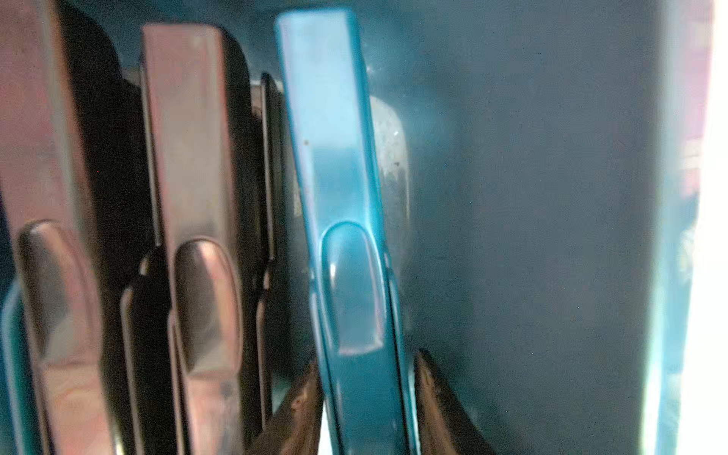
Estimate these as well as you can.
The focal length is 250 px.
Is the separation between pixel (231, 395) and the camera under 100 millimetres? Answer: yes
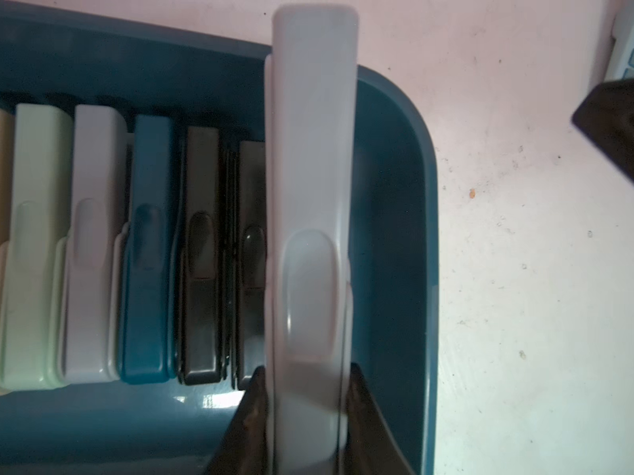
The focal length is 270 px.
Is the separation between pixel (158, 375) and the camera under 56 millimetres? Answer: no
